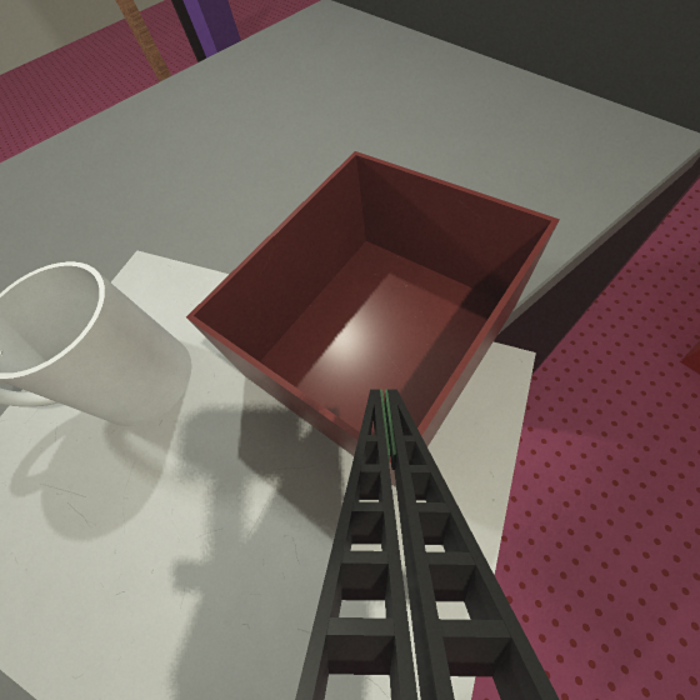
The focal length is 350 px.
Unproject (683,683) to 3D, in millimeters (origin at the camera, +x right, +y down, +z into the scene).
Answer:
(763, 763, 793)

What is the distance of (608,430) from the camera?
1.059 metres

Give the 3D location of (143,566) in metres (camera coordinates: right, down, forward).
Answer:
(-0.127, 0.134, 0.213)

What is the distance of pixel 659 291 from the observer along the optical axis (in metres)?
1.249

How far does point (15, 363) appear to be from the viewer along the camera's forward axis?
8.30 inches

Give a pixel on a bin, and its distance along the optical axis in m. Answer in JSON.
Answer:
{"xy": [375, 295], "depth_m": 0.281}

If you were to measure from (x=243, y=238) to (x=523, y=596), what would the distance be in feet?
3.582

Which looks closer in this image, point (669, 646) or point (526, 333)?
point (526, 333)

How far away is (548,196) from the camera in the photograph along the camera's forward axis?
310mm

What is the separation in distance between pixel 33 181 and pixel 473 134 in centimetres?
53.0

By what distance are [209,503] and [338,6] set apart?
73.1 cm

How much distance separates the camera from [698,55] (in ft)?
0.964

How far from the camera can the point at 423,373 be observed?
245 mm

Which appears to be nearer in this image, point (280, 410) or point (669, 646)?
point (280, 410)

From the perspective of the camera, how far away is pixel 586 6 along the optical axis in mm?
330

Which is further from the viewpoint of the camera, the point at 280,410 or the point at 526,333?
the point at 526,333

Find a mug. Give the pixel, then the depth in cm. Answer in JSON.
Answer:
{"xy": [101, 363], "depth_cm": 19.8}

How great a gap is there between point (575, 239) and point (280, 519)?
30.9 cm

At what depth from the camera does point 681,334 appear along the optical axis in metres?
1.167
